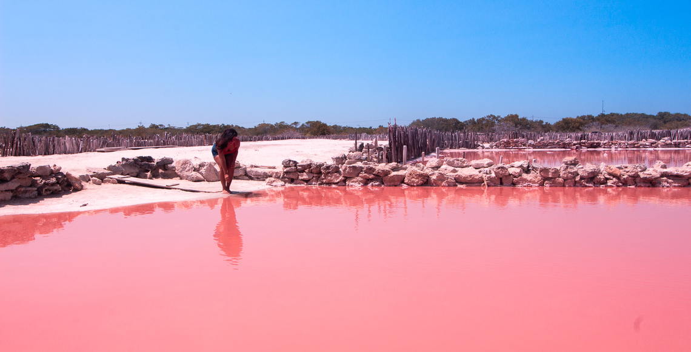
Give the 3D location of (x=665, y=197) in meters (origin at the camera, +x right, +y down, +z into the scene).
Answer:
(5.71, 0.38, 7.17)

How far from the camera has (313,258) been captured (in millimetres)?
3814

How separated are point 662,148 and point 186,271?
106 ft

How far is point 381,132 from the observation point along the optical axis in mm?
43531

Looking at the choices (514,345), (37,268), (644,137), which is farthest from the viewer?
(644,137)

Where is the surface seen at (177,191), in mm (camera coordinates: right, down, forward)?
(-3506, 323, 8406)

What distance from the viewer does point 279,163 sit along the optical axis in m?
13.2

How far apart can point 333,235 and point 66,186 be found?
19.8ft

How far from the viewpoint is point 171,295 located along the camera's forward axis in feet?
9.96

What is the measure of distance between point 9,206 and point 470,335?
7.36 m

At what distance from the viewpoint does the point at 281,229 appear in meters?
5.05

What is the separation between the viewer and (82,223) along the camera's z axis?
5.54 metres

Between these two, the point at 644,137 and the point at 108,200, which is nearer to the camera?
the point at 108,200

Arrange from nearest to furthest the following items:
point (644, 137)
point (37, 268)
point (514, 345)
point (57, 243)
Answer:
1. point (514, 345)
2. point (37, 268)
3. point (57, 243)
4. point (644, 137)

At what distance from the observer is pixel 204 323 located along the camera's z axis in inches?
103

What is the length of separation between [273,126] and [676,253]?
57573 mm

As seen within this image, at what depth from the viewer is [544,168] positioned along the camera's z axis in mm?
8945

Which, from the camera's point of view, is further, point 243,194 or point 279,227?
point 243,194

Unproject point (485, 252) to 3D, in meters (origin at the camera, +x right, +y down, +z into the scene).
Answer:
(1.37, 0.75, 3.95)

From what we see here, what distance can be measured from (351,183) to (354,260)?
19.4 ft

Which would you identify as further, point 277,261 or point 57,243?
point 57,243

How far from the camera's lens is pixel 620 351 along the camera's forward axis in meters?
2.26

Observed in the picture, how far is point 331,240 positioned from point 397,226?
1.07m
